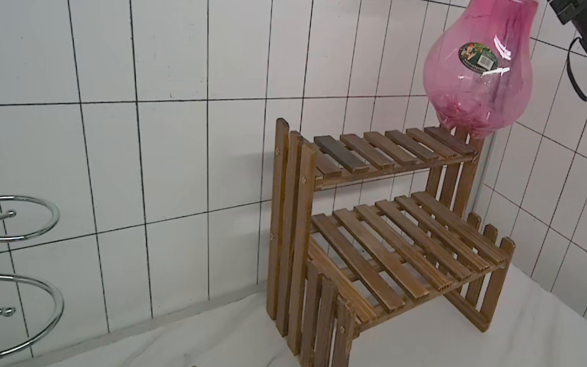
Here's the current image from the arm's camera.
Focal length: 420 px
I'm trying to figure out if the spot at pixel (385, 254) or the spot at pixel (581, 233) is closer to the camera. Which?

spot at pixel (385, 254)

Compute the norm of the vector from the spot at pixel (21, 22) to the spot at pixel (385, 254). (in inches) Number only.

17.1

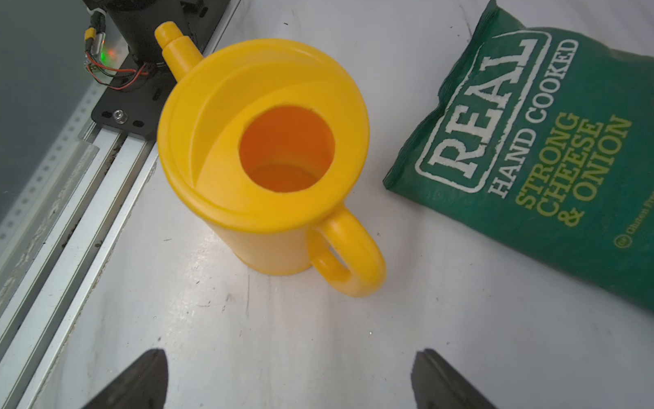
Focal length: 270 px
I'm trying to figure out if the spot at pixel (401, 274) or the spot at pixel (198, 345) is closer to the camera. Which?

spot at pixel (198, 345)

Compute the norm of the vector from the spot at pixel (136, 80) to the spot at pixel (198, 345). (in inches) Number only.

9.6

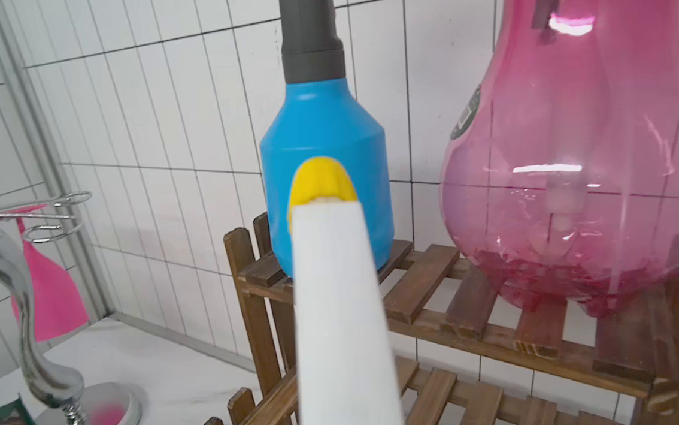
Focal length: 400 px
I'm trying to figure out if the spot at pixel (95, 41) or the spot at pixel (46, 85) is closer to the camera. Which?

spot at pixel (95, 41)

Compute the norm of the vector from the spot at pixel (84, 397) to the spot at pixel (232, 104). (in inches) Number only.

18.4

